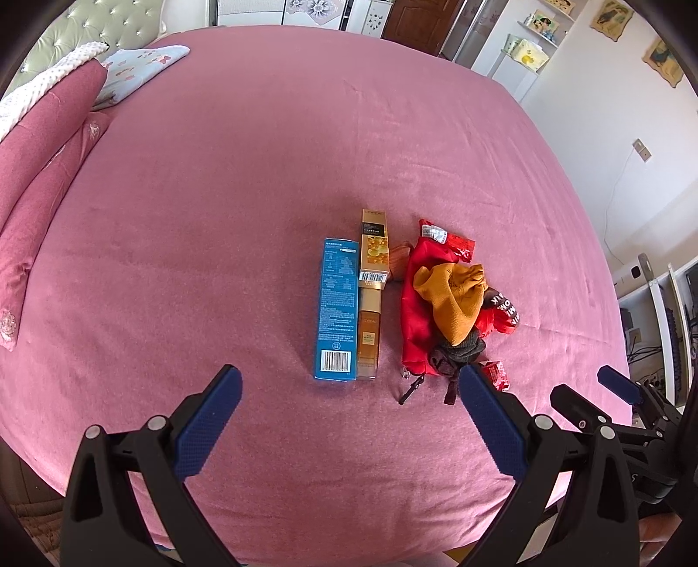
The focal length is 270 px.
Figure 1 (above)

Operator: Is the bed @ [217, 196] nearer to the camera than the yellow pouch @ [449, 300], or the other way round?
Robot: Depth-wise, of the yellow pouch @ [449, 300] and the bed @ [217, 196], the nearer is the yellow pouch.
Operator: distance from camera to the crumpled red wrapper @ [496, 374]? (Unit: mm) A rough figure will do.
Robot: The photo places the crumpled red wrapper @ [496, 374] at a depth of 319 mm.
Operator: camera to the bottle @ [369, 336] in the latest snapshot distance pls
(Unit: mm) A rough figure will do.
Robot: The range from the camera to the bottle @ [369, 336] in the latest snapshot is 319 mm.
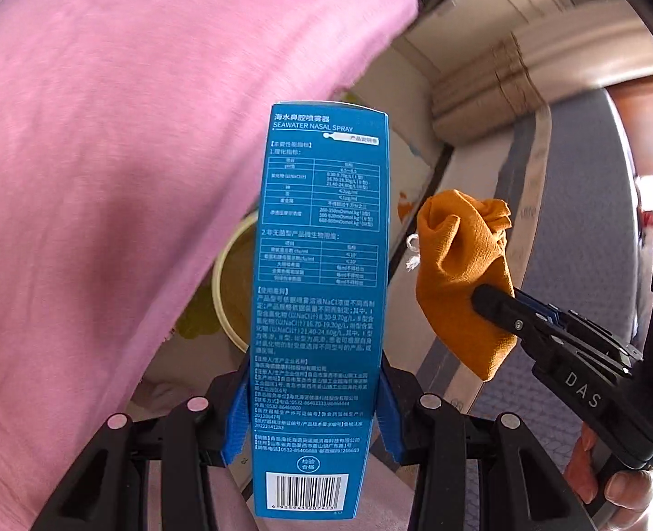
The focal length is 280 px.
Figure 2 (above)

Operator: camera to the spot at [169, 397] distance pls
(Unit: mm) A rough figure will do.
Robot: The estimated depth of the spot at [169, 397] from the camera is 556 mm.
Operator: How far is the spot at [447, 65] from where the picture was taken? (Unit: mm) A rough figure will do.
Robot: As far as I can tell, the spot at [447, 65] is 799 mm from the camera.
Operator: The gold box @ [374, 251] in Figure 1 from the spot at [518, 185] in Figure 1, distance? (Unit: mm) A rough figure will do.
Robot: The gold box @ [374, 251] in Figure 1 and the spot at [518, 185] in Figure 1 are 531 mm apart.
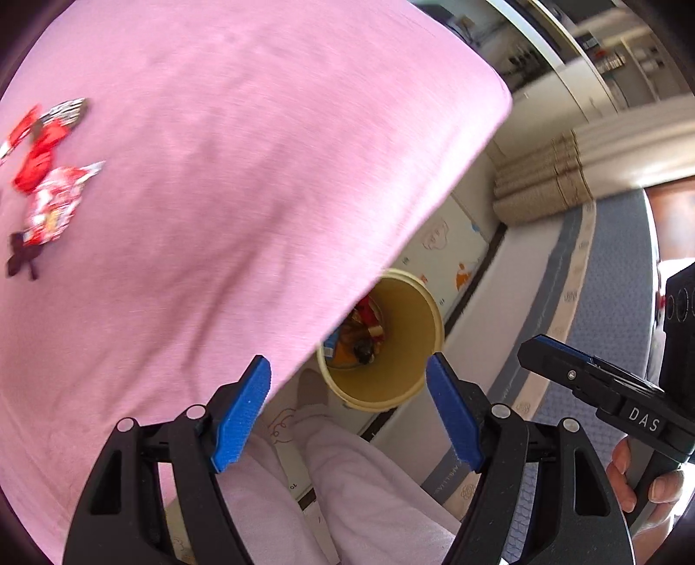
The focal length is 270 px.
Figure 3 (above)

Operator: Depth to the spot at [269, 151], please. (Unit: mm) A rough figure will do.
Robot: The spot at [269, 151] has a depth from the camera of 203 mm.
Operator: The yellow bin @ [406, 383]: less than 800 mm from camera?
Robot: yes
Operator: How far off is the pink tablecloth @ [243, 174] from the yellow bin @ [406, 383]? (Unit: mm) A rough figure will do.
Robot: Measured point to point, the yellow bin @ [406, 383] and the pink tablecloth @ [243, 174] are 512 mm apart.
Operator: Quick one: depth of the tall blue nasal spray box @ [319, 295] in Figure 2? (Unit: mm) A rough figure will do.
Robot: Seen from the camera, the tall blue nasal spray box @ [319, 295] in Figure 2 lies at a depth of 96 mm.
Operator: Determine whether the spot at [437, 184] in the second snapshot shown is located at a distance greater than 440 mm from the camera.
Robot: yes
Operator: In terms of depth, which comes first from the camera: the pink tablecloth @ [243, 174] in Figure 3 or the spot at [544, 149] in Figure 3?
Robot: Looking at the pink tablecloth @ [243, 174] in Figure 3 and the spot at [544, 149] in Figure 3, the camera sits closer to the pink tablecloth @ [243, 174] in Figure 3.
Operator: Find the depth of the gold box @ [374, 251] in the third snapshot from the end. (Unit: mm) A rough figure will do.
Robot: The camera sees the gold box @ [374, 251] in the third snapshot from the end at a depth of 332 mm.
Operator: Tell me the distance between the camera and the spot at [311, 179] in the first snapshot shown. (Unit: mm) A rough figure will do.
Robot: The camera depth at the spot at [311, 179] in the first snapshot shown is 426 mm.
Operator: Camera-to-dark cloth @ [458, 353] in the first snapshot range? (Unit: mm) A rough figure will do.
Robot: Looking through the camera, the dark cloth @ [458, 353] in the first snapshot is about 311 mm away.
